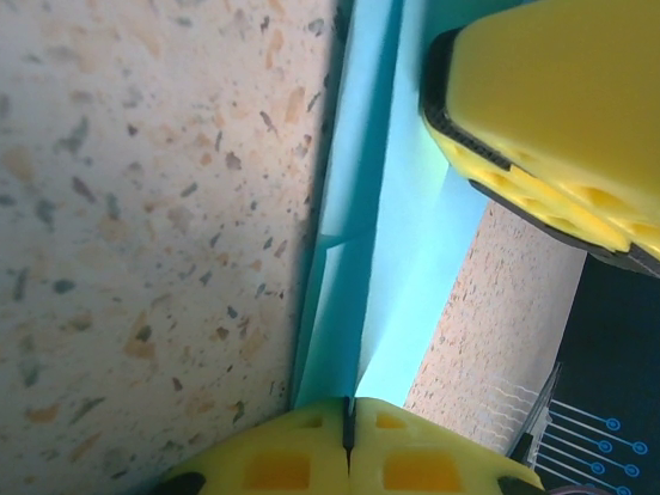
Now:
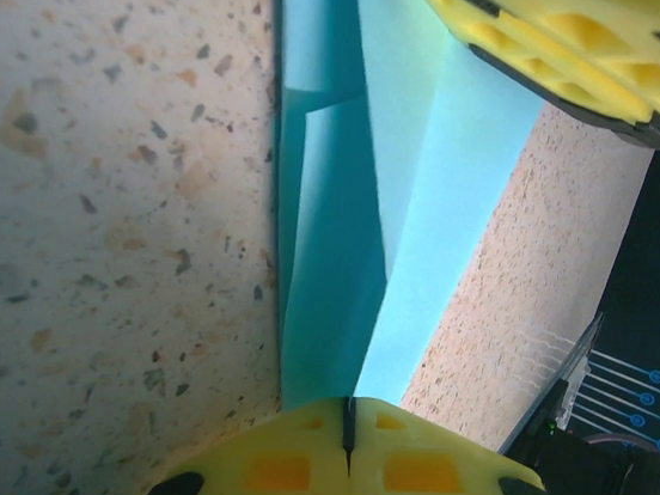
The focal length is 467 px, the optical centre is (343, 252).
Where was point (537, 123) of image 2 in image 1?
[506, 221]
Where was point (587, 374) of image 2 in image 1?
[549, 424]
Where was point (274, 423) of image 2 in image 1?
on the gripper
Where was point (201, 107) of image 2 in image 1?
[263, 285]
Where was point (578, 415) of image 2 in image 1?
[542, 465]
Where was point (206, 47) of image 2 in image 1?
[270, 239]
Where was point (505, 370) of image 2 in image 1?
[479, 436]
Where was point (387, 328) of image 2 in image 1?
hidden
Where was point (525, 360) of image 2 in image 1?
[496, 423]
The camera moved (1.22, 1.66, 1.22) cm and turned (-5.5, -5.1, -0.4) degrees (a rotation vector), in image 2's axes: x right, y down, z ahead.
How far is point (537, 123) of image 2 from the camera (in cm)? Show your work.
In image 1: (506, 221)
Lens distortion: small
With the camera's turn undone = (506, 221) rotated by (5.5, 5.1, 0.4) degrees = (557, 175)
Parallax in y = 175 - 123 = 52 px
Pixels from centre = 175 - 252 = -77 px
Depth = (focal length * move down - pixels from centre * move ahead) / parallax = (467 * 1.66 - (-77) * 1.22) / 52 = (775.22 - (-93.94)) / 52 = 869.16 / 52 = 16.7 cm
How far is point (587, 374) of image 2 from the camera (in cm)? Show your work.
In image 1: (549, 424)
Lens distortion: small
With the camera's turn undone = (549, 424) rotated by (5.5, 5.1, 0.4) degrees = (592, 383)
Parallax in y = 383 - 374 = 9 px, too small to triangulate
Depth: about 68.4 cm
